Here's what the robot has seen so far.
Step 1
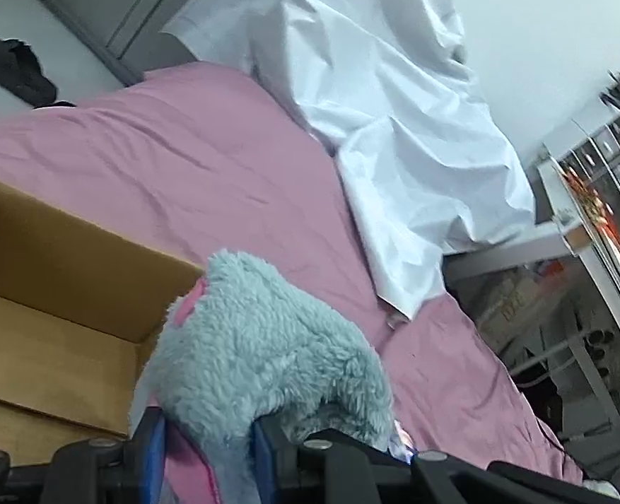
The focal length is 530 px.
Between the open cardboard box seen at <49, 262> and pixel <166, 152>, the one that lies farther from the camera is pixel <166, 152>.
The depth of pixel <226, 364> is 14 cm.
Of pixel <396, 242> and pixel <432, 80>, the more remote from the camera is pixel <432, 80>.
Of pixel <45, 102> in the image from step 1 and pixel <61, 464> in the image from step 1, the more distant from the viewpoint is pixel <45, 102> in the image from step 1.
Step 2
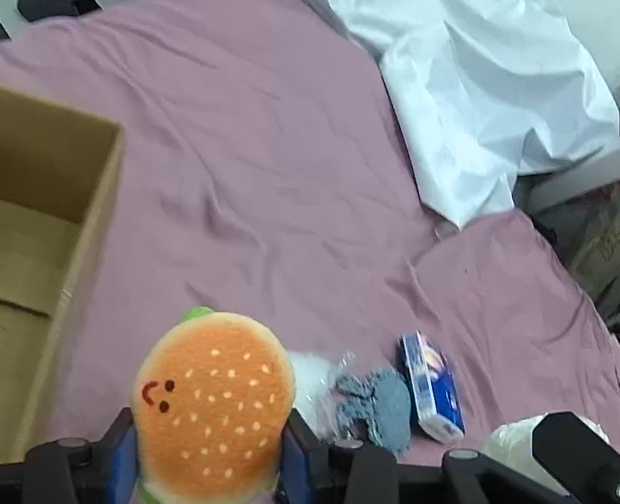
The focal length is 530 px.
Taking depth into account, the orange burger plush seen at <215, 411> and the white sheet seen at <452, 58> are 68 cm apart.
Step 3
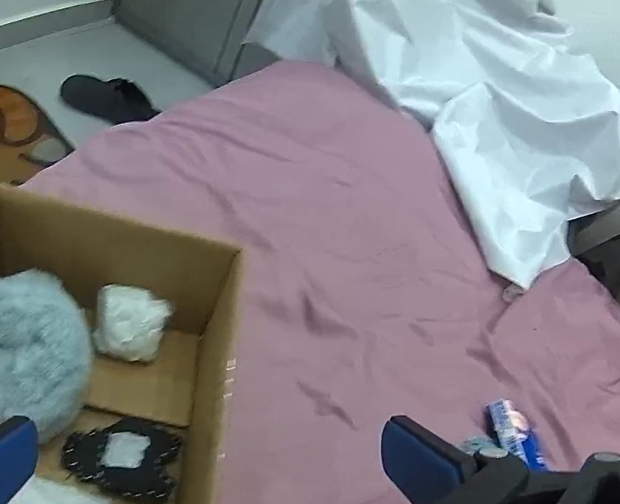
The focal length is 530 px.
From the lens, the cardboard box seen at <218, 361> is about 26 cm away.
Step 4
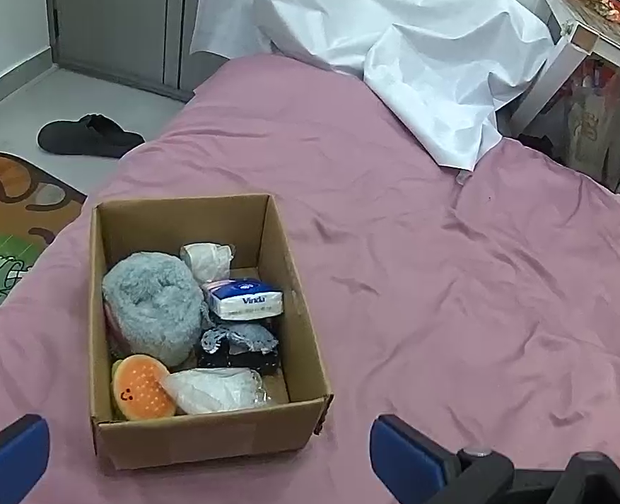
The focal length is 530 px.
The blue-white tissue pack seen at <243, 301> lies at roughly 40 cm from the camera.
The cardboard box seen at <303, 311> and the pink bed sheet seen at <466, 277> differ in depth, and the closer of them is the cardboard box.
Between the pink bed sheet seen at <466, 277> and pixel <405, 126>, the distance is 29 cm.
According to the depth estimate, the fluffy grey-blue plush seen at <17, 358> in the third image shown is 22 cm from the camera.
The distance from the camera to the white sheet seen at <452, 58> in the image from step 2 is 68 cm.
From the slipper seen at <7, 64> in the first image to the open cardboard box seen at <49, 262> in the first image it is 95 cm.
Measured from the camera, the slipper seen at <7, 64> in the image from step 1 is 96 cm away.
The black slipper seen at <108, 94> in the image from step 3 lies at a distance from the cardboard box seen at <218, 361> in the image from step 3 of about 104 cm.
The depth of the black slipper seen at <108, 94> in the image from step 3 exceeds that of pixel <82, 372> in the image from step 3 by 87 cm.
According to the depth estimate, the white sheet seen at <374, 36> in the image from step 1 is 82 cm from the camera.
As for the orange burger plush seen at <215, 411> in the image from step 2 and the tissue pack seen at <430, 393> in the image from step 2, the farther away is the tissue pack.
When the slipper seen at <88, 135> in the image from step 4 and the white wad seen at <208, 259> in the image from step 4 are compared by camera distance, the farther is the slipper.
